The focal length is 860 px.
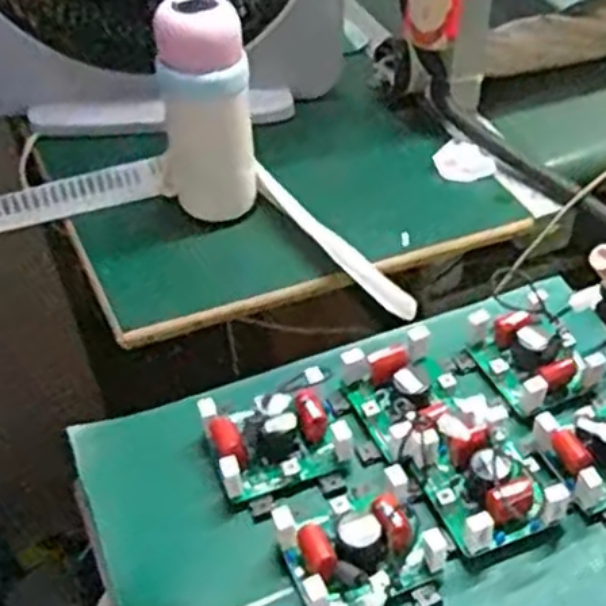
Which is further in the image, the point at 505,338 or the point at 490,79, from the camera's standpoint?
the point at 490,79

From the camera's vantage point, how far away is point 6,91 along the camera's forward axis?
95.5cm

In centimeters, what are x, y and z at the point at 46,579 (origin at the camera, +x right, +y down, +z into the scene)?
(-39.9, 43.8, 138.3)

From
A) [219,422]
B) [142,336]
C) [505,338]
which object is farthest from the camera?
[142,336]

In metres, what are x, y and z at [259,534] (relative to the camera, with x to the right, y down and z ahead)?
(-0.027, 0.146, 0.539)

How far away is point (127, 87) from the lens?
0.927 metres

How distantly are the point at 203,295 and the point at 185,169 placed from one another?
13.6 cm

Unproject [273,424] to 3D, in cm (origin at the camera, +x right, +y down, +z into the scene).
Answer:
(-1.8, 8.0, 56.2)

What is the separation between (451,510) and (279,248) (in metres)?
0.321

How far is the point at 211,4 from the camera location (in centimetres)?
70.7

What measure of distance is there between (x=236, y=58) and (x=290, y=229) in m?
0.148

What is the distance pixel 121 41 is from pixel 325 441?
524mm

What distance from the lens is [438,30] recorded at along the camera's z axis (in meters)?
0.829

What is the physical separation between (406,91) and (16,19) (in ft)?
1.280

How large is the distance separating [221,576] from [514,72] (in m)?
0.677

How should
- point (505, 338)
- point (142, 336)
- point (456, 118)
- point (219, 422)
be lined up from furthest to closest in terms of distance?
point (456, 118) > point (142, 336) > point (505, 338) > point (219, 422)

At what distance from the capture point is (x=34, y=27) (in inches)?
36.02

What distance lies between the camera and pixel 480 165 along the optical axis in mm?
871

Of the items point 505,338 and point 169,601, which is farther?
point 505,338

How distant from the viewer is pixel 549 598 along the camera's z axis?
49.2 centimetres

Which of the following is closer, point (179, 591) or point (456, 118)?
point (179, 591)

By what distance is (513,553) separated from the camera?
515mm

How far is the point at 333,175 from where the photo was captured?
0.889 meters
